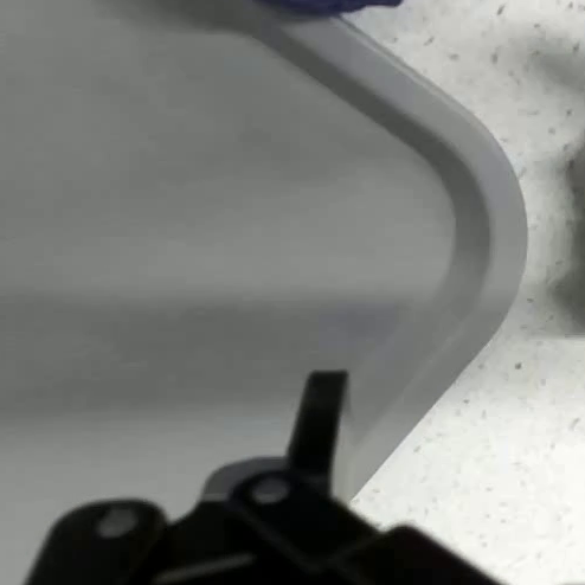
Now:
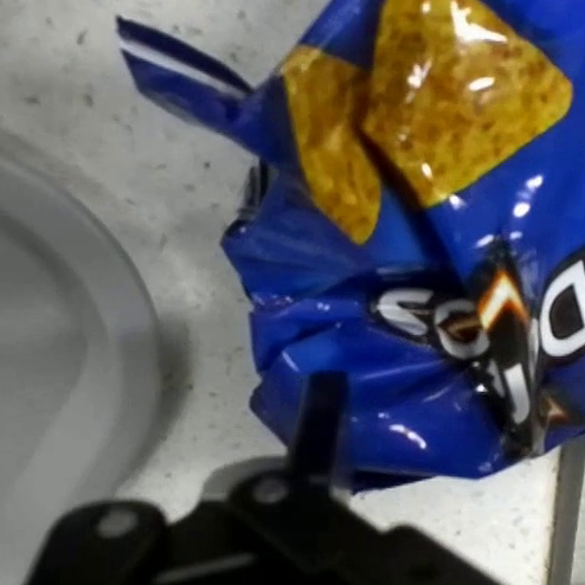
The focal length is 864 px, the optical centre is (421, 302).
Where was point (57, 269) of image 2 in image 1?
[446, 191]
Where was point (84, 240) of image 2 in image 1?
[494, 166]
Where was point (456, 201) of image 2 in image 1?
out of view
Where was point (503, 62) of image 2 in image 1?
out of view
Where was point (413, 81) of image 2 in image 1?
out of view
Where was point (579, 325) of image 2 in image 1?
out of view
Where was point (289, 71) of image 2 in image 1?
out of view
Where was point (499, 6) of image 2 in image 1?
out of view
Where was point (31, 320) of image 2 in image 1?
[413, 232]
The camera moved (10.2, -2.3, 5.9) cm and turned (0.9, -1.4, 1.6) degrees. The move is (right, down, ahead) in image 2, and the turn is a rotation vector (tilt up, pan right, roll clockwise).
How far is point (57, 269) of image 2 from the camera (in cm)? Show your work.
Same point in image 1: (446, 191)
Lens distortion: small
With the camera's turn undone = (446, 191) rotated by (-0.9, 1.4, -1.6) degrees = (464, 204)
Parallax in x = 464 - 57 = 407 px
Pixels from centre = 464 - 421 = 43 px
Depth = (focal length * move right - pixels from centre * move ahead) / parallax = (864 * 10.2 - 43 * 5.9) / 407 = (8812.8 - 253.7) / 407 = 8559.1 / 407 = 21.0 cm
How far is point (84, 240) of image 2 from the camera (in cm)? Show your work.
Same point in image 1: (494, 166)
Lens distortion: small
With the camera's turn undone = (494, 166) rotated by (-0.9, 1.4, -1.6) degrees = (511, 177)
Parallax in x = 511 - 84 = 427 px
Pixels from centre = 511 - 421 = 90 px
Depth = (focal length * move right - pixels from centre * move ahead) / parallax = (864 * 10.2 - 90 * 5.9) / 427 = (8812.8 - 531) / 427 = 8281.8 / 427 = 19.4 cm
